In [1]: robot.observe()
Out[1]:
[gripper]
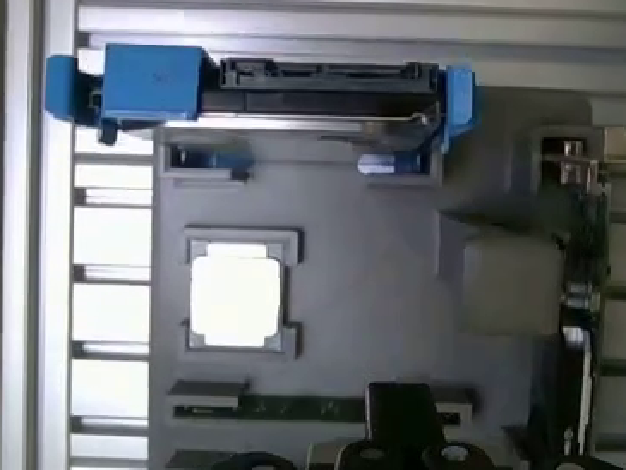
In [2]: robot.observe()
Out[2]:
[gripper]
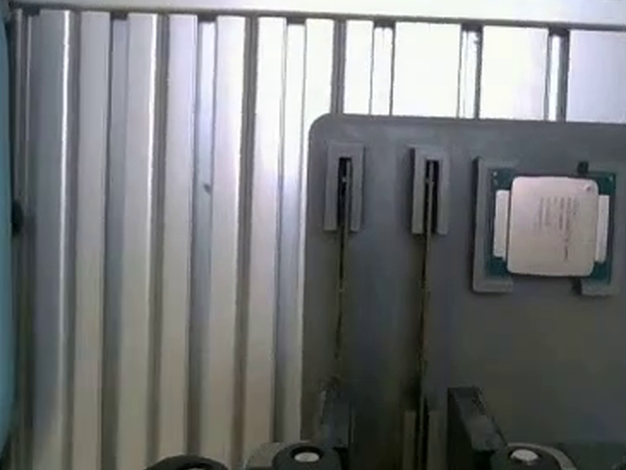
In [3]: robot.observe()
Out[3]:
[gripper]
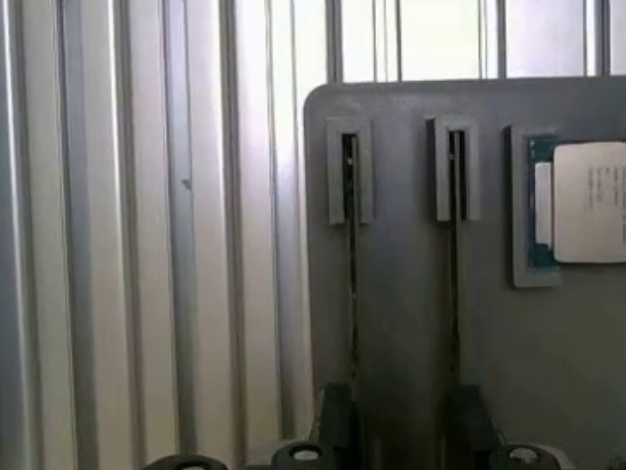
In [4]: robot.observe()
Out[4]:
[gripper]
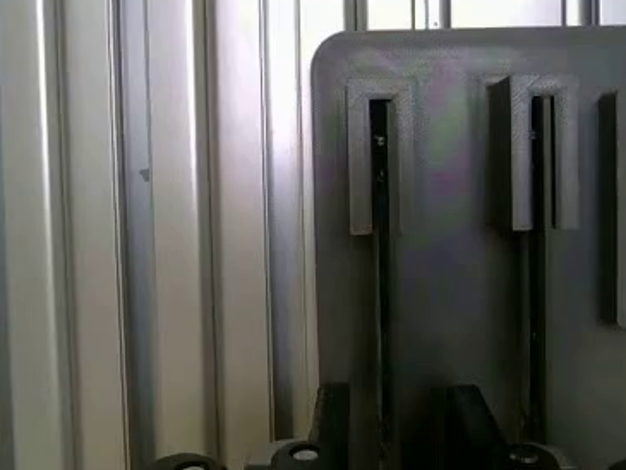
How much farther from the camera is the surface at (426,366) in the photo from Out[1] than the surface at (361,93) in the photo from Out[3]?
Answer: 3.6 in.
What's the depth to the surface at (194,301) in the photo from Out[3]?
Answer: 10.6 in.
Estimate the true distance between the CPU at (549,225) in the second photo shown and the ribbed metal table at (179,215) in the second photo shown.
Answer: 6.5 in.
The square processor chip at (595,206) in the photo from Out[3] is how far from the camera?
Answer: 9.1 in.
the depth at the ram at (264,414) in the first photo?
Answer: 13.5 in.
